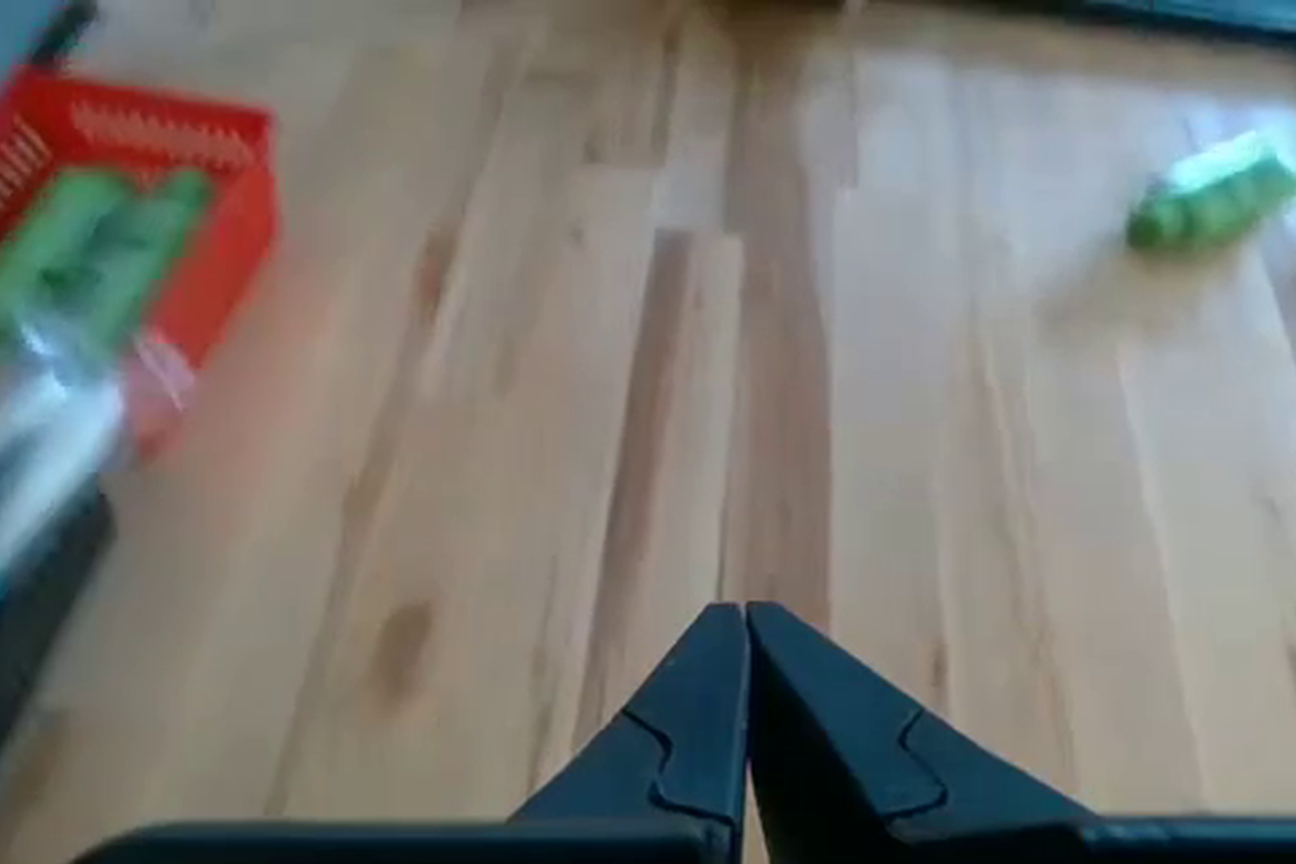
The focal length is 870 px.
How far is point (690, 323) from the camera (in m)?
0.393
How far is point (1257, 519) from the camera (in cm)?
36.3
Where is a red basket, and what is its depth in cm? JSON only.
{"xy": [60, 119], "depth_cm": 36.9}
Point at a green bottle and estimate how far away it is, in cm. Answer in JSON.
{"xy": [1230, 183], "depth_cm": 43.4}
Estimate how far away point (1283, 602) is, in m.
0.344
